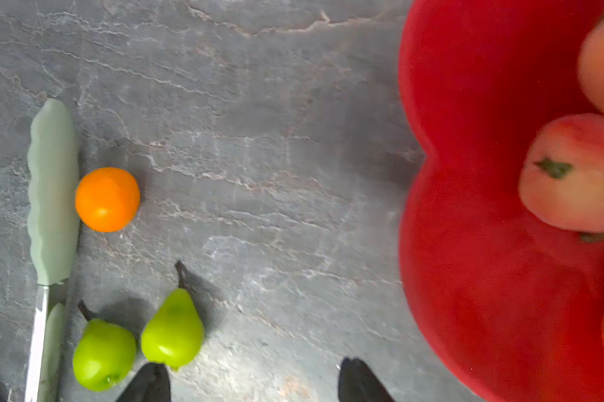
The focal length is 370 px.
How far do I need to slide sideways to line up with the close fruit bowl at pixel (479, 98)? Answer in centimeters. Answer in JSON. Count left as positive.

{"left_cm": -9.0}

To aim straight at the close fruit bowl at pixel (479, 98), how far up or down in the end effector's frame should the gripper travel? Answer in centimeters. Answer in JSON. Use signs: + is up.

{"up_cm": 4.5}

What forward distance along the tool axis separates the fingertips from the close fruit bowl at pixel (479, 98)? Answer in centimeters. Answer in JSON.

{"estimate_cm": 8.4}

